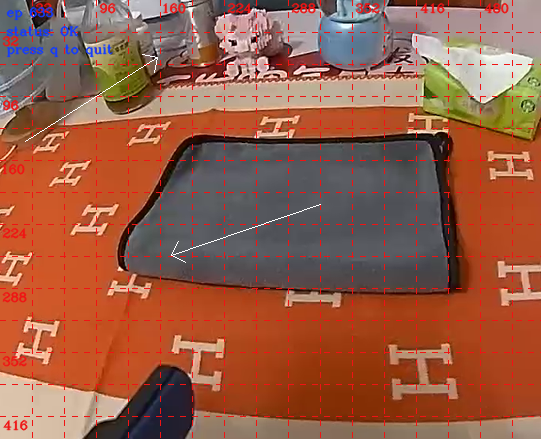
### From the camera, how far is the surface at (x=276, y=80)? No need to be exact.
In this image, the depth of the surface at (x=276, y=80) is roughly 65 centimetres.

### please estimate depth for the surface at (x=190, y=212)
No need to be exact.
The z-distance from the camera to the surface at (x=190, y=212) is 48 centimetres.

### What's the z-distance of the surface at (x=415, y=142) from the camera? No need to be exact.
From the lens, the surface at (x=415, y=142) is about 48 centimetres away.

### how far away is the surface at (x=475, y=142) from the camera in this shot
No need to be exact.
The surface at (x=475, y=142) appears at a camera distance of 49 centimetres.

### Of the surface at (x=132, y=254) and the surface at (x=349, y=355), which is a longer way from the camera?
Ranking the surface at (x=132, y=254) and the surface at (x=349, y=355) by depth, the farther comes out as the surface at (x=132, y=254).

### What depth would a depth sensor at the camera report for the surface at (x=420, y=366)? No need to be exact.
The depth at the surface at (x=420, y=366) is 33 centimetres.

